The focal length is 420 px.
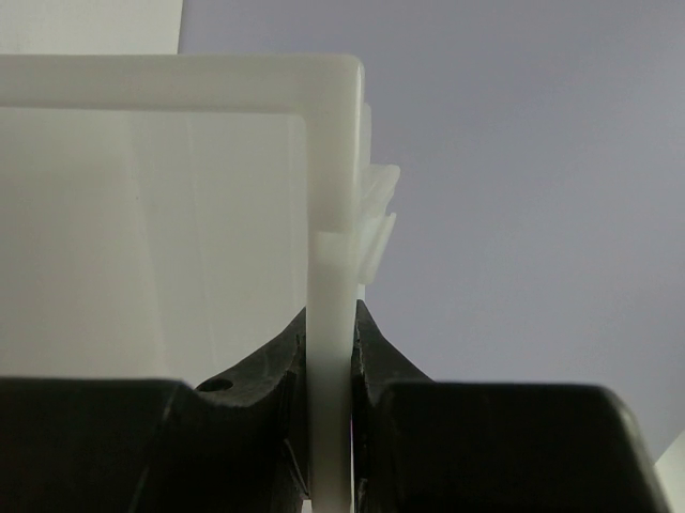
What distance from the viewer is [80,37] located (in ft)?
0.659

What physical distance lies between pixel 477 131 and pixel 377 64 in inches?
6.14

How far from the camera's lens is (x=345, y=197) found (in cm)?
8.7

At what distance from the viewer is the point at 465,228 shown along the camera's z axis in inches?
23.58

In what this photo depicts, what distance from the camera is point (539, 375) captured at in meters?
0.744

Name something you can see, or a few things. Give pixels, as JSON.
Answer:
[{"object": "white tray", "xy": [150, 214]}]

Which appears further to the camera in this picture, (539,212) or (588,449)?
(539,212)

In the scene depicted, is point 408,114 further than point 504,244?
No

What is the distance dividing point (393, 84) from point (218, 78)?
0.453 m

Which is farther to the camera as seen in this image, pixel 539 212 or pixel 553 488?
pixel 539 212

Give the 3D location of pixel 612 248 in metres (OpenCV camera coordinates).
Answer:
(0.396, -0.009, 0.632)

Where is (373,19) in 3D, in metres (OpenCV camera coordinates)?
(0.024, -0.257, 0.458)

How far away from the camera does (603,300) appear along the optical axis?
674 millimetres

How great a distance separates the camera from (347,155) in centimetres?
8.4

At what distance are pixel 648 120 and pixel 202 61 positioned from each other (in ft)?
2.113

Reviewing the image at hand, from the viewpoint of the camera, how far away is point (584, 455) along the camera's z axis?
3.1 cm

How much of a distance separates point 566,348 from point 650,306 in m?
0.146

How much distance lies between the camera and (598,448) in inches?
1.26
